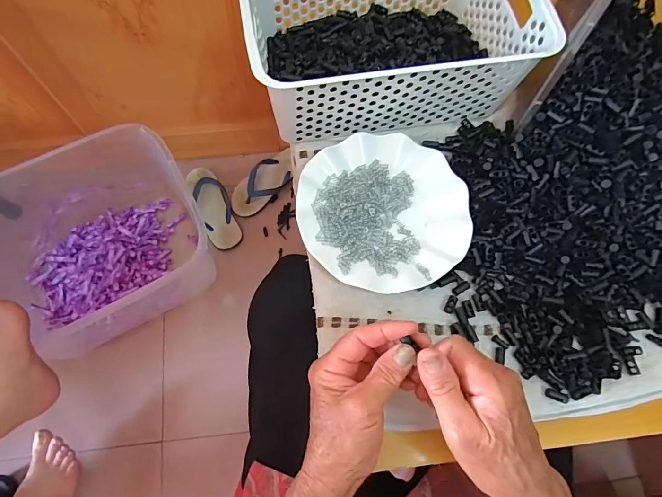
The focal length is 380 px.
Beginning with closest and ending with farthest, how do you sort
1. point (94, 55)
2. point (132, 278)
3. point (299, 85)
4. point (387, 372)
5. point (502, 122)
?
point (387, 372) → point (299, 85) → point (502, 122) → point (94, 55) → point (132, 278)

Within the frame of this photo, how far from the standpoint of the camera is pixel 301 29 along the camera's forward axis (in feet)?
1.627

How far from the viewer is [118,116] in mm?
784

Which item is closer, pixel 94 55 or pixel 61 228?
pixel 94 55

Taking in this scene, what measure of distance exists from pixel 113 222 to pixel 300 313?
2.173ft

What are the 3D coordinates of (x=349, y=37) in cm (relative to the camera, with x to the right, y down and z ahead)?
(2.0, -25.2, 45.2)

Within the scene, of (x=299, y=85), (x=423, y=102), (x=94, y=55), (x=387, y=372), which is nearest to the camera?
(x=387, y=372)

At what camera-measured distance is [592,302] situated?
0.402 metres

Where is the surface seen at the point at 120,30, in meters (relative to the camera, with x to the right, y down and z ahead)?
(-0.358, -0.369, 0.611)

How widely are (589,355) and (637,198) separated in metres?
0.170

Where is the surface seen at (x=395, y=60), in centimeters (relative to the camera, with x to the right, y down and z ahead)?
(7.0, -21.0, 42.8)

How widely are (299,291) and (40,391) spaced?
0.437 m

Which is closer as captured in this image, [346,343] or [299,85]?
[346,343]

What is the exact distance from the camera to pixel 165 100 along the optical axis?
787 millimetres

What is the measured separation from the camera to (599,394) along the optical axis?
38.0 cm

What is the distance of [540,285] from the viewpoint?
408 mm

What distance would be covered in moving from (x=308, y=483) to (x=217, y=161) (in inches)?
34.21

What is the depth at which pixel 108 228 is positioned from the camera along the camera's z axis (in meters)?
0.867

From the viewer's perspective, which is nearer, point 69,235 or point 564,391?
point 564,391

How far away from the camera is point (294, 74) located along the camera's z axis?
424 millimetres

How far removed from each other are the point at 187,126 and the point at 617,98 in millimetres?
789

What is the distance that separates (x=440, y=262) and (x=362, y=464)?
0.210 metres

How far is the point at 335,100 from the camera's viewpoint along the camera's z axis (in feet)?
1.287
